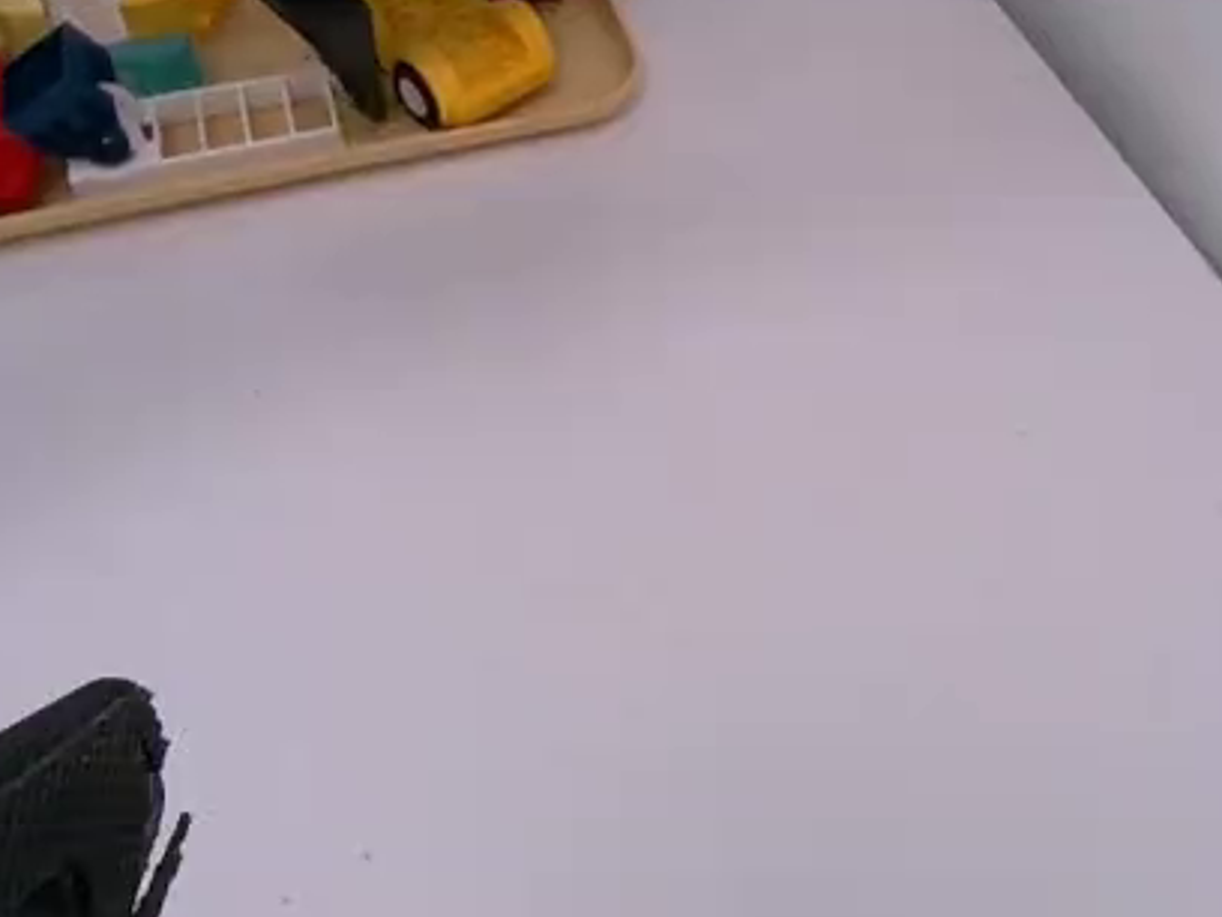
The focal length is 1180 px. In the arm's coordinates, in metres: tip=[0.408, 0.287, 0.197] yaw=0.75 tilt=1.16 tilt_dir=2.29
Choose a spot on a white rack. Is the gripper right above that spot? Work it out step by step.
White rack: pixel (241, 124)
Spot straight below the gripper: below the picture
Offset right in the picture ≈ -0.169 m
Offset up in the picture ≈ 0.305 m
Picture right, in the arm's axes = (cos(yaw), sin(yaw)) = (cos(0.75), sin(0.75)) = (0.732, 0.682)
Picture up, in the arm's axes = (-sin(yaw), cos(yaw)) = (-0.682, 0.732)
Move = offset right × picture right + offset up × picture up = -0.169 × (0.732, 0.682) + 0.305 × (-0.682, 0.732) = (-0.332, 0.108) m
Goal = tip + move = (0.408, 0.287) + (-0.332, 0.108) = (0.076, 0.395) m
Distance to move = √((-0.332)² + 0.108²) = 0.349 m
Lined up (within 0.02 m)? 0.349 ≥ 0.02, so no
